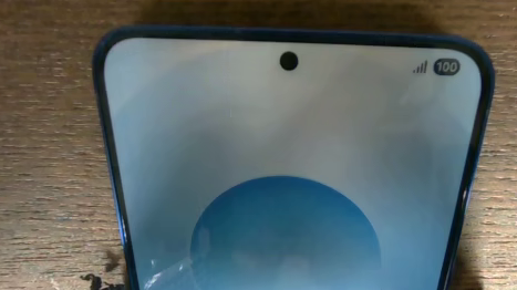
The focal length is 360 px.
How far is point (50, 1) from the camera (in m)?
0.072
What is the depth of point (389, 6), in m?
0.071
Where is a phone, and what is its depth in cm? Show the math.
Position in the image: (293, 137)
Endpoints: (116, 204), (466, 204)
Span in pixels = 466 - 116 = 350 px
True span ≈ 7.7 cm
Depth = focal length × true span / span in pixels = 360 × 7.7 / 350 = 7.9 cm
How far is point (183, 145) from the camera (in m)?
0.073
